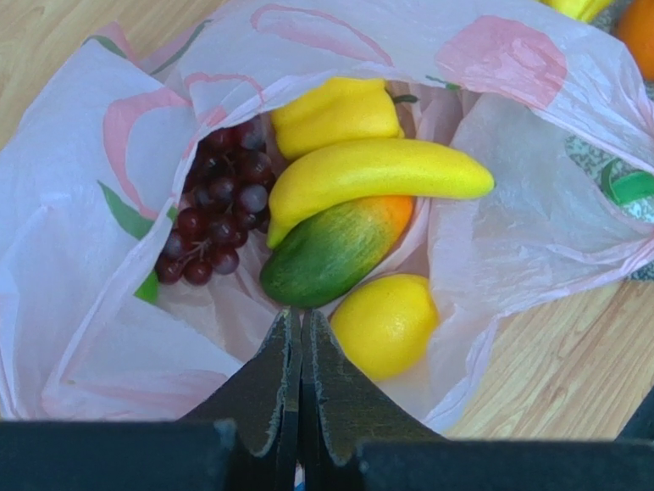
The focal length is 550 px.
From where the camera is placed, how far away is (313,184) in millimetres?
352

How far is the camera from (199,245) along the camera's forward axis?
38.2cm

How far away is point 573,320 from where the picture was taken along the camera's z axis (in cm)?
43.6

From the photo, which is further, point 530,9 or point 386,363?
point 386,363

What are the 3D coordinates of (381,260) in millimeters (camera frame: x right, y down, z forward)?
(38, 11, 389)

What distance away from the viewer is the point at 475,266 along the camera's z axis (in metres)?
0.371

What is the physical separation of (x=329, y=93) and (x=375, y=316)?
0.493 ft

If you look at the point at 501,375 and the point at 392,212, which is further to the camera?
the point at 501,375

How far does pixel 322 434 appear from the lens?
0.239 feet

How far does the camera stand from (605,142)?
315mm

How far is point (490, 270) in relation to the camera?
1.203 ft

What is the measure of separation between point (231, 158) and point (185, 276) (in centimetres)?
8.9

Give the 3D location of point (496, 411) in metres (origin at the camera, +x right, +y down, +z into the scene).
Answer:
(0.129, 0.127, 0.422)

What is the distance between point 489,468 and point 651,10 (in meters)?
0.481

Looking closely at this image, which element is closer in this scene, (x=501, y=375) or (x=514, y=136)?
(x=514, y=136)

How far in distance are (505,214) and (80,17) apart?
0.349 metres

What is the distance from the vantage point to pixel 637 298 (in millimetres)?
444

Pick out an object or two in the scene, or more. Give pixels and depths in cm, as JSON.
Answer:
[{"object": "lemon", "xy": [383, 323], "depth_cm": 35.8}, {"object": "green-orange mango", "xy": [335, 251], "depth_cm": 37.0}, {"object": "single banana", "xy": [379, 172], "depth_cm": 34.8}, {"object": "yellow pepper", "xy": [335, 111], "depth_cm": 36.3}]
